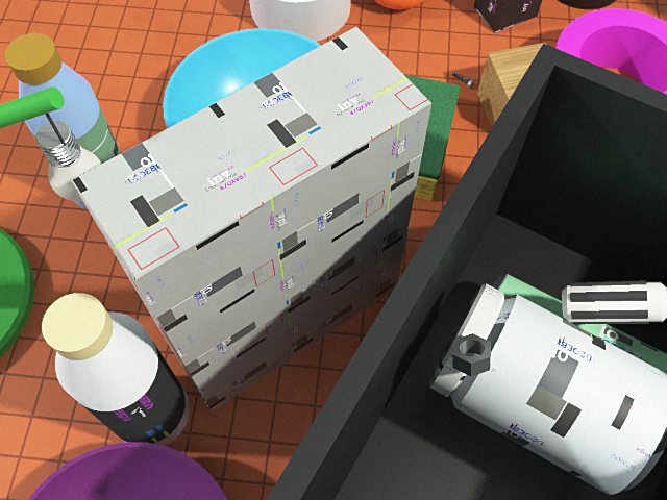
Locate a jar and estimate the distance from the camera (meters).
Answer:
[560, 392], 0.379 meters

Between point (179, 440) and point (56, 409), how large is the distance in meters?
0.088

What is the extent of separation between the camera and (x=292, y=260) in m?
0.379

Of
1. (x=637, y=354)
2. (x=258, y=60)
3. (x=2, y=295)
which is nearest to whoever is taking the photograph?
(x=637, y=354)

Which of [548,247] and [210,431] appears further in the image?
[548,247]

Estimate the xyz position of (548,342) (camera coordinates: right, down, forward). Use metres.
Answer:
(0.117, 0.050, 0.388)

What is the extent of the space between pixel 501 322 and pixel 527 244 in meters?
0.165

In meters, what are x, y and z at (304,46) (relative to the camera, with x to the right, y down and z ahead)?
(-0.024, -0.167, 0.587)

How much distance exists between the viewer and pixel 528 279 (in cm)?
52.9

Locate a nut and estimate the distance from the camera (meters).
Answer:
(471, 347), 0.384 meters

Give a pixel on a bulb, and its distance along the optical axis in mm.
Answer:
(65,158), 346 mm

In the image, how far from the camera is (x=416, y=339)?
0.441 m

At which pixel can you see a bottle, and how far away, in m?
[115,370], 0.363 m

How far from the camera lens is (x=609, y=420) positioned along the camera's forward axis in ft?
1.227

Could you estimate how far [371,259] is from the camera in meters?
0.451

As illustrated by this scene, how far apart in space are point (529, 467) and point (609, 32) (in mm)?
359

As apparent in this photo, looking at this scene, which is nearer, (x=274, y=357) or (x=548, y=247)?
(x=274, y=357)

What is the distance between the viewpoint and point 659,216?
45.9cm

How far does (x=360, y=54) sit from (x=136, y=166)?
0.400 feet

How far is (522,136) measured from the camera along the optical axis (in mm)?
440

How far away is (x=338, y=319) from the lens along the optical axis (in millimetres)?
500
